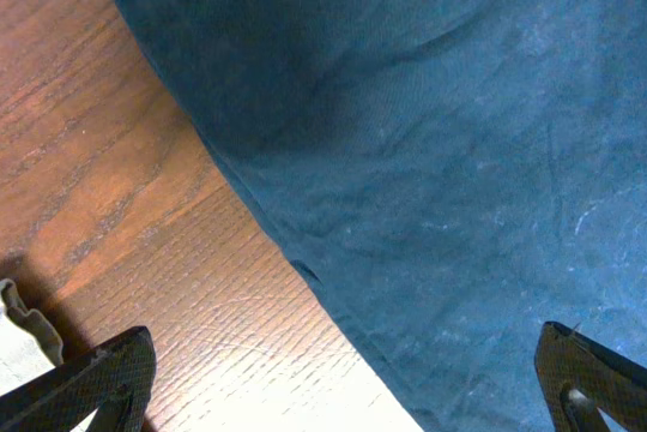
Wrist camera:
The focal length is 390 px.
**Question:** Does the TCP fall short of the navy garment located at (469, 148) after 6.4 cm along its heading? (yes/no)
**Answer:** Yes

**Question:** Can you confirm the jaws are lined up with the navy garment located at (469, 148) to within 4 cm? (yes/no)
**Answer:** No

